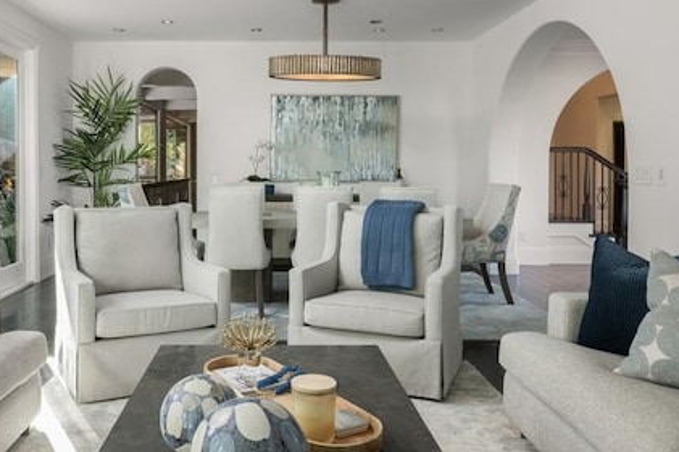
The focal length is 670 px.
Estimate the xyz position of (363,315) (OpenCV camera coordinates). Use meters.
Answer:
(0.12, 0.45, 3.47)

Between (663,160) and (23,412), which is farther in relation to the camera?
(663,160)

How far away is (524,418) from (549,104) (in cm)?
580

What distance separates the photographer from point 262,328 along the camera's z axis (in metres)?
2.25

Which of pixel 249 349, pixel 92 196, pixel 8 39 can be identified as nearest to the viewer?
pixel 249 349

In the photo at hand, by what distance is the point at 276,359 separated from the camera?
2515 millimetres

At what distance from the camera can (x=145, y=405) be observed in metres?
2.02

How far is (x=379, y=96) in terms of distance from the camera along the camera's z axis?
7.76 meters

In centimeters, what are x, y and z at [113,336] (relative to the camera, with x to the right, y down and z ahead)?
(-110, 54, 321)

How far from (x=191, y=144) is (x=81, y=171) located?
4.44 m

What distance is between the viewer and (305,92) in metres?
7.69

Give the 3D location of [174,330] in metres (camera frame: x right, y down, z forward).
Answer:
(-0.83, 0.52, 3.36)

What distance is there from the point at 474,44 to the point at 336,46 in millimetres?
1553

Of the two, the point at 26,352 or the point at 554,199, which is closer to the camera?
the point at 26,352

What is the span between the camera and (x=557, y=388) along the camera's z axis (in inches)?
97.5

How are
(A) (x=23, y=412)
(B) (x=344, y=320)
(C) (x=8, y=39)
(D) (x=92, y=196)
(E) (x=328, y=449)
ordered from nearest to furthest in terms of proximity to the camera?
(E) (x=328, y=449) < (A) (x=23, y=412) < (B) (x=344, y=320) < (C) (x=8, y=39) < (D) (x=92, y=196)

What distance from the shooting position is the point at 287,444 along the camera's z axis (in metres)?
1.40

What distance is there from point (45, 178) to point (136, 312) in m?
3.91

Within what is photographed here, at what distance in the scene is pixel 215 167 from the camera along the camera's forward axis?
7.64 m

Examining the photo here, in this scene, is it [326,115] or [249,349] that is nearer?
[249,349]

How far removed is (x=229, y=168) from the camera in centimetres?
767

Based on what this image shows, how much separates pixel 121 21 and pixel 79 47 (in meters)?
1.36

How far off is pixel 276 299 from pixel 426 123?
3129mm
